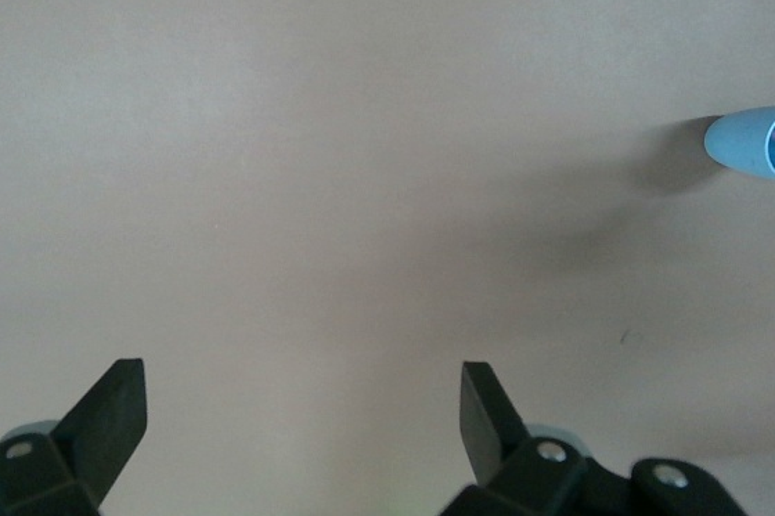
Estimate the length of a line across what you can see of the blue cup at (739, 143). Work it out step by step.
Actual span ≈ 6.0 cm
Edge pixels: (739, 112), (739, 170)
Span in pixels = 170 - 112 = 58 px
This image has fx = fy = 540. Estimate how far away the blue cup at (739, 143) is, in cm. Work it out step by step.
Depth = focal length * actual span / span in pixels = 540 * 6.0 / 58 = 55.9 cm
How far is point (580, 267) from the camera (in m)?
0.619
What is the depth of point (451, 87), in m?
0.591
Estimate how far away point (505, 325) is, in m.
0.629
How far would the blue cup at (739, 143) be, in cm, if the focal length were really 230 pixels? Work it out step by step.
Depth = focal length * actual span / span in pixels = 230 * 6.0 / 58 = 23.8 cm
